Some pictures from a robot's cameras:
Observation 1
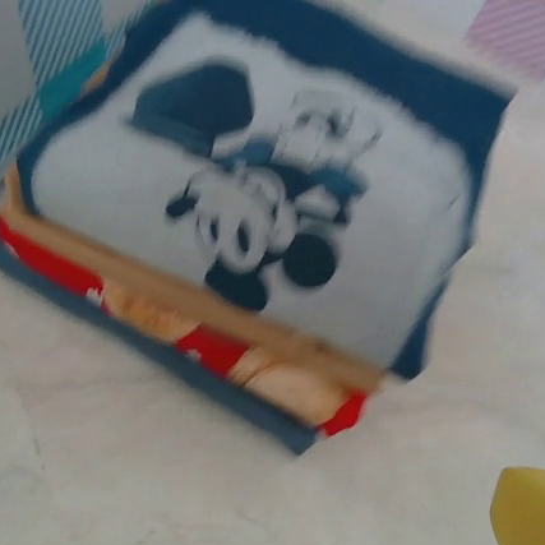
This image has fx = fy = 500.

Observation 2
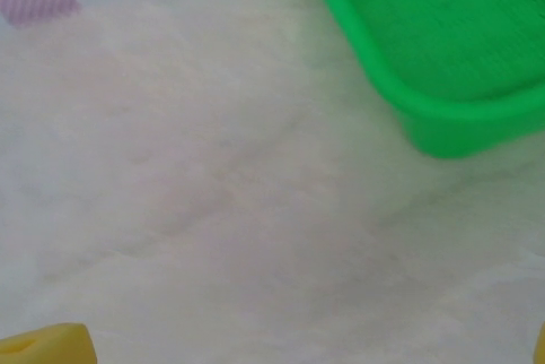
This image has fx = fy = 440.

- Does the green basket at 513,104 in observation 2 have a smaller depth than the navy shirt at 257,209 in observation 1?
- No.
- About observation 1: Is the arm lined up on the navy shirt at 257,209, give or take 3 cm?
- Yes.
